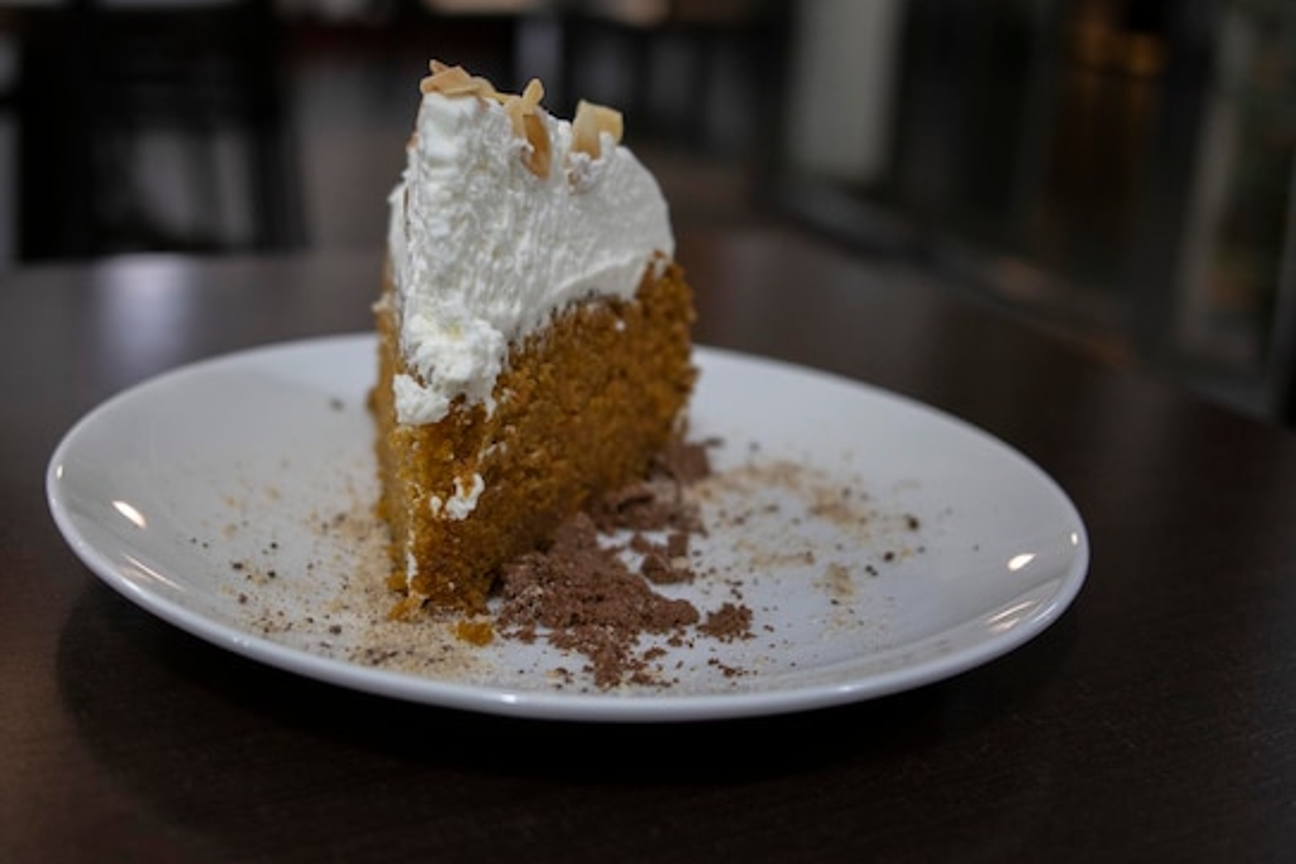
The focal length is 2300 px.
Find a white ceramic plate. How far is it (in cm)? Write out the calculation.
Pixel: (786, 538)
Opposite edges: (56, 509), (1080, 566)
Span in the image = √((1080 - 56)² + (566 - 509)²) = 1026 px
Real span ≈ 20.0 cm
Depth = focal length · real span / span in the image = 2300 · 20.0 / 1026 = 44.8 cm
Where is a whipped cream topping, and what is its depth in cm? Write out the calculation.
Pixel: (504, 242)
Opposite edges: (395, 399), (605, 132)
Span in the image = √((605 - 395)² + (399 - 132)²) = 340 px
Real span ≈ 6.6 cm
Depth = focal length · real span / span in the image = 2300 · 6.6 / 340 = 44.6 cm
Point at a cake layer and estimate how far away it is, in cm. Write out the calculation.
Pixel: (531, 435)
Opposite edges: (397, 550), (688, 306)
Span in the image = √((688 - 397)² + (550 - 306)²) = 380 px
Real span ≈ 7.7 cm
Depth = focal length · real span / span in the image = 2300 · 7.7 / 380 = 46.6 cm
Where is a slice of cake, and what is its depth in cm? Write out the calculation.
Pixel: (519, 330)
Opposite edges: (480, 607), (538, 82)
Span in the image = √((538 - 480)² + (607 - 82)²) = 528 px
Real span ≈ 10.5 cm
Depth = focal length · real span / span in the image = 2300 · 10.5 / 528 = 45.7 cm
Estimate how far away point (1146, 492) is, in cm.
50.8
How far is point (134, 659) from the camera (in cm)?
39.5
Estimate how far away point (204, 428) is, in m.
0.479
